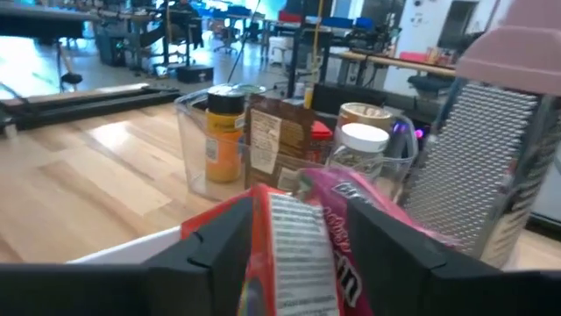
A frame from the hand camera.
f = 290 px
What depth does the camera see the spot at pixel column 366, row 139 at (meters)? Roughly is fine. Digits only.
0.26
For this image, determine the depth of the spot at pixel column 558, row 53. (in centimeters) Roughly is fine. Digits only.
19
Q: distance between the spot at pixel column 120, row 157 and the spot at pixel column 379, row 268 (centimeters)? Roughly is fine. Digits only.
41
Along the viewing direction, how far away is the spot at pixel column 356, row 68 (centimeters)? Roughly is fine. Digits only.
277
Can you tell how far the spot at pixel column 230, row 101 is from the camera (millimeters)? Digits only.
327
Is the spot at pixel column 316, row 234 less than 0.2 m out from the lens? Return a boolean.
True
